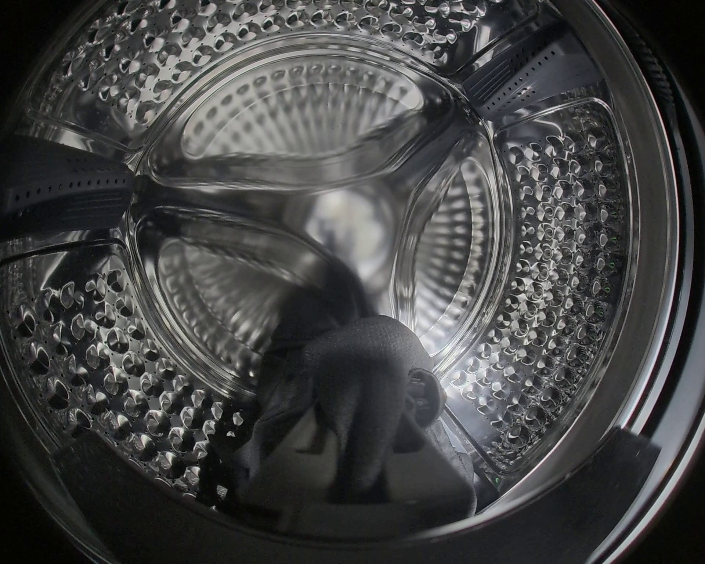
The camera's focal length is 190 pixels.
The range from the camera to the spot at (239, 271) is 17.3 centimeters.
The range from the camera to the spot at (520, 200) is 20.0 centimeters.
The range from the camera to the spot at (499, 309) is 23.6 centimeters.
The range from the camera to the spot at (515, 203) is 20.8 centimeters.
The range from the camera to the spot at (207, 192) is 14.5 centimeters.
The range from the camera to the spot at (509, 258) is 23.2 centimeters.
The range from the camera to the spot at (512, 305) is 22.0 centimeters.
